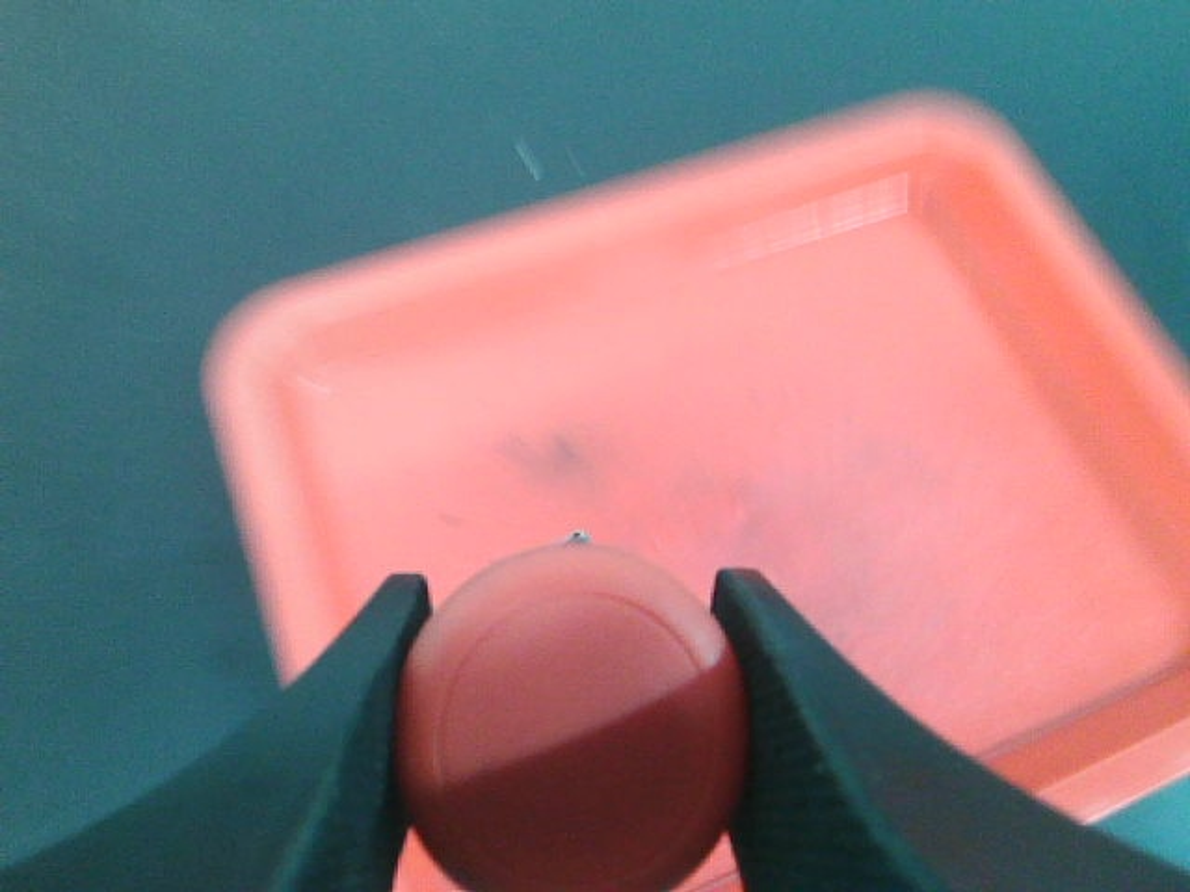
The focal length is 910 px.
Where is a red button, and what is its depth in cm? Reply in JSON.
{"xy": [573, 718], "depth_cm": 8.8}
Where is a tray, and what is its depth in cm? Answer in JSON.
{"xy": [240, 398], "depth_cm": 32.1}
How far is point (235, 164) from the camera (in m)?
0.400
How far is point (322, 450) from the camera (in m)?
0.345
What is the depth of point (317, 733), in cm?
8.0
